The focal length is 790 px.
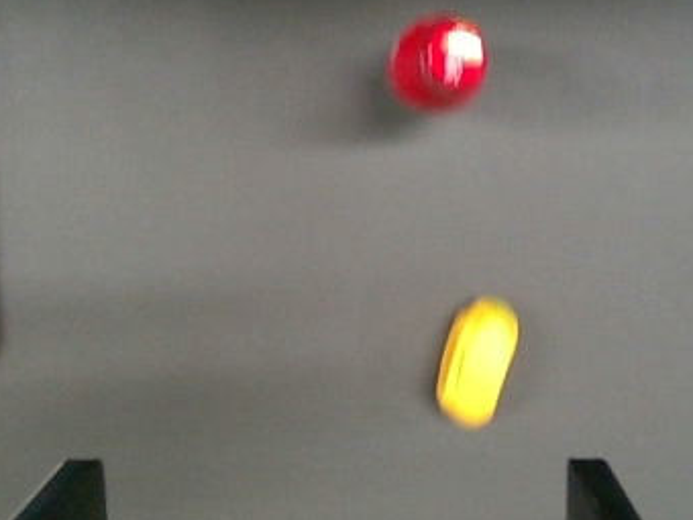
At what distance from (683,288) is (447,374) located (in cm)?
18.0

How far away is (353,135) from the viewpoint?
52.8 cm

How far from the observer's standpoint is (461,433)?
56.6 cm

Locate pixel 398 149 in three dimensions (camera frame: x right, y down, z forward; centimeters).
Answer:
(3.5, -7.5, 53.0)

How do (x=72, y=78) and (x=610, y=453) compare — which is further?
(x=610, y=453)

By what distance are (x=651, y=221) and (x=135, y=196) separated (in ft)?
1.17

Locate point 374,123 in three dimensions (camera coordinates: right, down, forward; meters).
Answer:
(0.019, -0.093, 0.527)

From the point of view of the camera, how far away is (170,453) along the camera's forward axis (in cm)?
57.0

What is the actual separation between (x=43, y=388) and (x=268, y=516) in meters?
0.18

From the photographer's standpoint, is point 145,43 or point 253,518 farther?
point 253,518

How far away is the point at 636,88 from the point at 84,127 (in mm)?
375

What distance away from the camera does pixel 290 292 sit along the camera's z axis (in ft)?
1.80

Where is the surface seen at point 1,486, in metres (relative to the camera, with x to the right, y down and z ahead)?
(-0.245, 0.160, 0.576)

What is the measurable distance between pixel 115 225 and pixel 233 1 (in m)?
0.17

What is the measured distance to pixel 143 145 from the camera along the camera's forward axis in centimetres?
53.1

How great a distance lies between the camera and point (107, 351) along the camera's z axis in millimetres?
557

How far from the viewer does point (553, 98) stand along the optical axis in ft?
1.72

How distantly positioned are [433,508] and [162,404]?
8.17 inches

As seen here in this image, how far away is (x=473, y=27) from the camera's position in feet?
1.69

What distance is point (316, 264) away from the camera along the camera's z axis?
54.4 centimetres

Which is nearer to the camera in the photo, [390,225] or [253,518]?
[390,225]
